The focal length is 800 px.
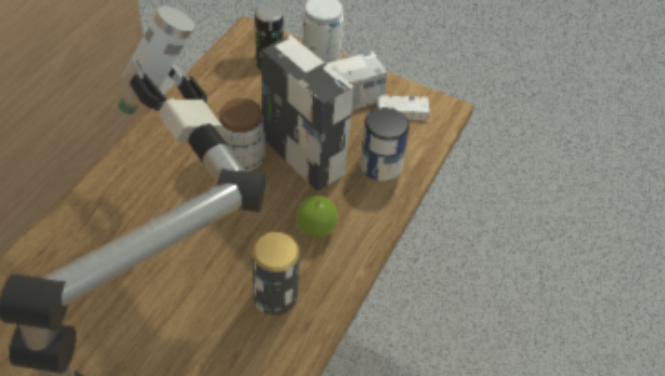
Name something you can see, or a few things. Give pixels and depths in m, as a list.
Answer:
- can [275, 273]: 1.096 m
- box [306, 111]: 1.225 m
- bottle [157, 51]: 1.161 m
- jar [324, 28]: 1.402 m

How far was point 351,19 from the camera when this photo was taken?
2848 mm

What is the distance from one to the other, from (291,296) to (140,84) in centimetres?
37.5

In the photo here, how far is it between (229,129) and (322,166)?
6.32 inches

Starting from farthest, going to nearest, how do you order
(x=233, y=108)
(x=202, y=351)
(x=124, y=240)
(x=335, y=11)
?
(x=335, y=11) → (x=233, y=108) → (x=202, y=351) → (x=124, y=240)

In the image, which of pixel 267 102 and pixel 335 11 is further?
pixel 335 11

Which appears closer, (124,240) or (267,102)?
(124,240)

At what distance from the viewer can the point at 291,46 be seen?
1.249m

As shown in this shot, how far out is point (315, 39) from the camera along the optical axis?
4.674 feet

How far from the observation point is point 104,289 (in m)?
1.194

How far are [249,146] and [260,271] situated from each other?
0.269m

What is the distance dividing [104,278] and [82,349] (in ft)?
0.789

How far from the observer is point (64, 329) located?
94.0 cm

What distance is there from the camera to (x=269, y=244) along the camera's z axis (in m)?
1.115

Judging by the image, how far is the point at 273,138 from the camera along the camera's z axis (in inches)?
53.75

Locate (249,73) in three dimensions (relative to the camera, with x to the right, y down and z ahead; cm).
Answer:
(-15.9, -21.9, 150.5)

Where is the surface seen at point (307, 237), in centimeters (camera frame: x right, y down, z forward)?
(-4.0, 7.7, 127.6)

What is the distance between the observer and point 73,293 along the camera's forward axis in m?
0.913
